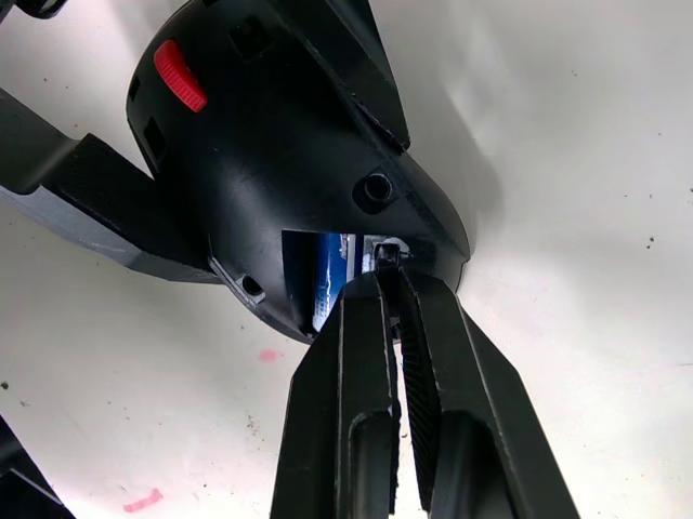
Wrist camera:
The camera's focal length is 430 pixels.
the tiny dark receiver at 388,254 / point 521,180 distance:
1.7 inches
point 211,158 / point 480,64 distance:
2.8 inches
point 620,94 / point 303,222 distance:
3.3 inches
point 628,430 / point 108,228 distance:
5.9 inches
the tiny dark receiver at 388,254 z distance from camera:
3.9 inches
